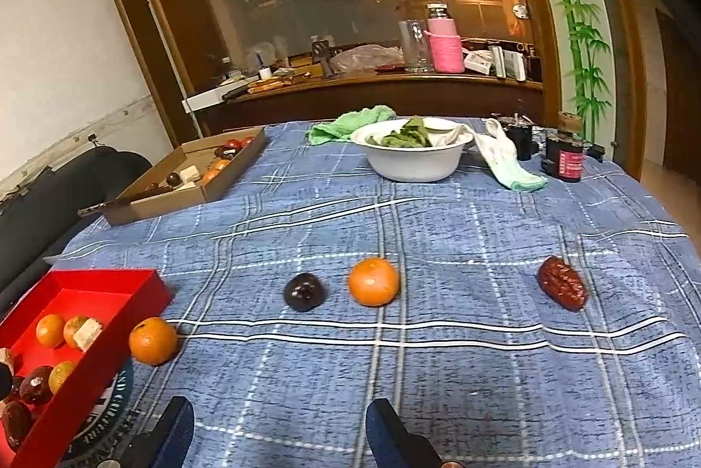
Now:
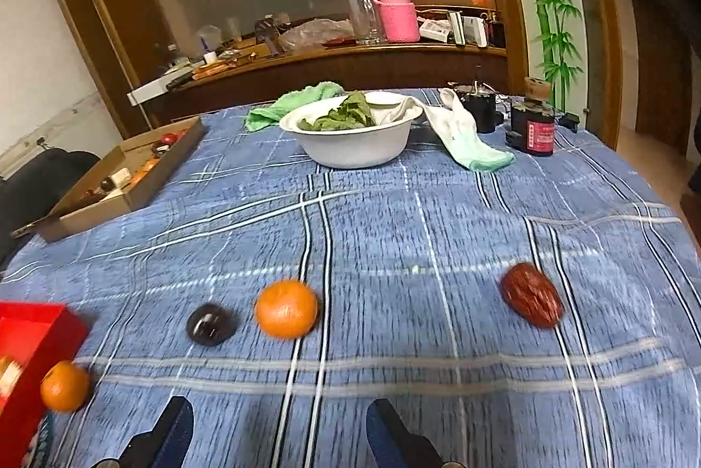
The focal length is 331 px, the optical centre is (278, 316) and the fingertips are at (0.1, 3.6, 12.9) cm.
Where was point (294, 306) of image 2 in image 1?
[384, 279]
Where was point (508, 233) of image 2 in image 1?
[544, 236]
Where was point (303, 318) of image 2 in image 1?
[390, 289]
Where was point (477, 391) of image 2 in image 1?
[524, 350]
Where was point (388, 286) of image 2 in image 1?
[451, 272]
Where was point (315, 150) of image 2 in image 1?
[381, 164]
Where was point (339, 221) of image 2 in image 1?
[408, 221]
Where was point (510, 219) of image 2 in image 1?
[545, 225]
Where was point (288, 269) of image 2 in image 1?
[369, 255]
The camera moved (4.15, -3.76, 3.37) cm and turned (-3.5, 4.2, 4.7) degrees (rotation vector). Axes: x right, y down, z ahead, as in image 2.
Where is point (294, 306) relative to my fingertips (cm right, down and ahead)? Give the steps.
In image 1: (384, 279)
Lens distortion: too large to triangulate
Depth by eye: about 17.3 cm
Right of the camera = (x - centre x) * depth / focal length = (294 - 278) * 17.3 / 331 = 0.8 cm
Down from the camera = (y - centre y) * depth / focal length = (306 - 316) * 17.3 / 331 = -0.5 cm
From the fingertips = (right, down, depth) - fingertips = (0.8, -0.5, 17.3) - (0.1, 3.6, 12.9) = (0.7, -4.1, 4.4) cm
Between the fingers? no
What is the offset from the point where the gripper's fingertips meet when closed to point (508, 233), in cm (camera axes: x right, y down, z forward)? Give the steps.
In image 1: (544, 236)
Lens distortion: too large to triangulate
Depth by eye: about 16.5 cm
Right of the camera: about 14.3 cm
Down from the camera: about -5.2 cm
From the fingertips = (right, down, depth) - fingertips = (14.3, -5.2, 16.5) - (0.1, 3.6, 12.9) = (14.2, -8.8, 3.6) cm
Between the fingers? no
